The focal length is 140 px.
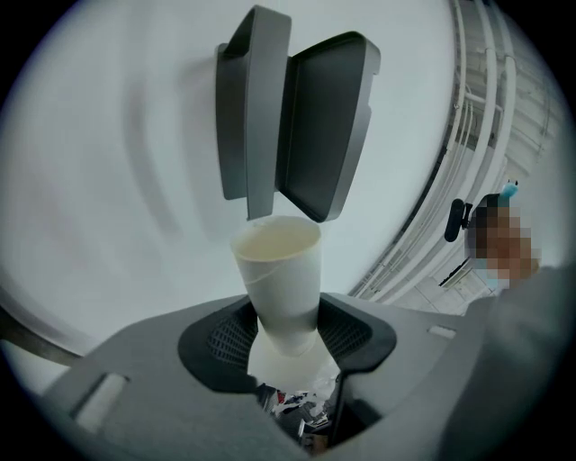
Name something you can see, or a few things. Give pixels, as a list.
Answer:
- empty tube (276, 266)
- holder (310, 127)

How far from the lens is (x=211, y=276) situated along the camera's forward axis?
24.1 centimetres

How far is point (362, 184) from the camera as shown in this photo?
0.33 meters

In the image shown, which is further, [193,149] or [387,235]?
[387,235]

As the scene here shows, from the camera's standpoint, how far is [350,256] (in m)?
0.68

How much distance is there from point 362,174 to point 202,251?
0.38 metres

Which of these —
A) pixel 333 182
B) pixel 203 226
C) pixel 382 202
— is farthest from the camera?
pixel 382 202

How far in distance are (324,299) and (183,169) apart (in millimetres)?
184

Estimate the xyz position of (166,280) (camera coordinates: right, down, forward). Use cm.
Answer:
(-21.7, 9.0, 18.6)

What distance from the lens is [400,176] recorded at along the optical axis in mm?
461

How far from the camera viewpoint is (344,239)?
485 millimetres

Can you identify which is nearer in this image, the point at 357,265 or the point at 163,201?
the point at 163,201

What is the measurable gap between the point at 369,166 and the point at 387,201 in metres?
0.33

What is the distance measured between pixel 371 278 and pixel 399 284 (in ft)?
1.26

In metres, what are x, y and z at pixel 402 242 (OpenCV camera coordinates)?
(1.238, 0.137, 1.214)

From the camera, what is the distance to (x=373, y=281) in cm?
178.1

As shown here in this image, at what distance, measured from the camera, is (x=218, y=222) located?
187mm

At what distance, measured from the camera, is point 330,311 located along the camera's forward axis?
0.07m
